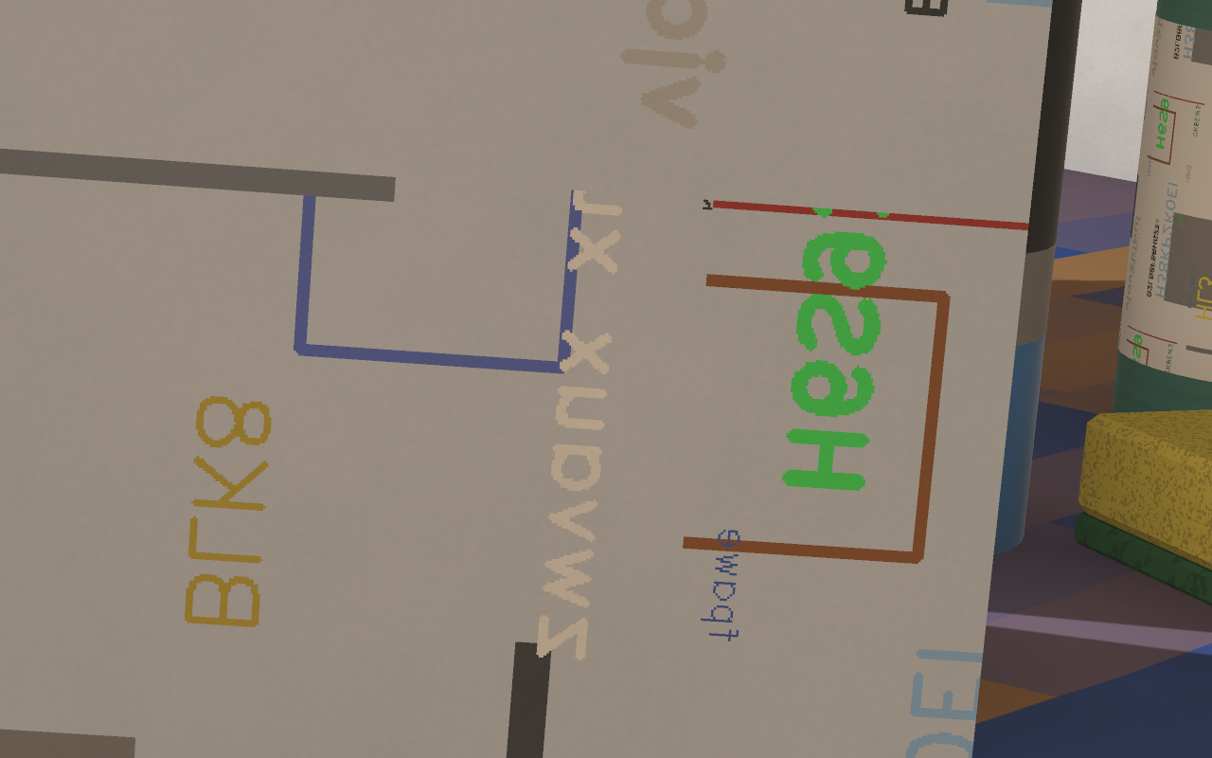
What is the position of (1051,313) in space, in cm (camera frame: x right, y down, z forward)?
(11.3, -1.7, 93.8)

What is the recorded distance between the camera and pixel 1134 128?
117.2 cm

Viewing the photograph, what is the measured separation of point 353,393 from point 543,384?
2.0 centimetres

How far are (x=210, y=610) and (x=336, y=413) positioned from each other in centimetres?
2.5

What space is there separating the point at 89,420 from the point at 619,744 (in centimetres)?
6.6

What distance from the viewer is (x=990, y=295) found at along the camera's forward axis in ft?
1.269

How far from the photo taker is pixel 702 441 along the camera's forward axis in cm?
38.9

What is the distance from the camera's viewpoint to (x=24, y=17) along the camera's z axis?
1.233 feet

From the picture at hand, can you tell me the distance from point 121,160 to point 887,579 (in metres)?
0.092

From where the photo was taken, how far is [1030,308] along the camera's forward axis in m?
0.683

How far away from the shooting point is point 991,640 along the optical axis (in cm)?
63.2

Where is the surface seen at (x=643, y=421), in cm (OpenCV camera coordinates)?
(0.4, 0.4, 38.8)

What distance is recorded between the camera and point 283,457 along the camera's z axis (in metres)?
0.387

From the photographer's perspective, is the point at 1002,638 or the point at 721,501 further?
the point at 1002,638

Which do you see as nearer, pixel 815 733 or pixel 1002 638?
pixel 815 733

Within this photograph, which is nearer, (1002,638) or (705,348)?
(705,348)

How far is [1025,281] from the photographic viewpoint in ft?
2.230

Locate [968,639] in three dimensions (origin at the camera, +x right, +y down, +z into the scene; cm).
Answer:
(3.9, 2.8, 39.5)

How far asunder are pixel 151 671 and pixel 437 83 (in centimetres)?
7.0

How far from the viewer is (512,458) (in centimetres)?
38.8
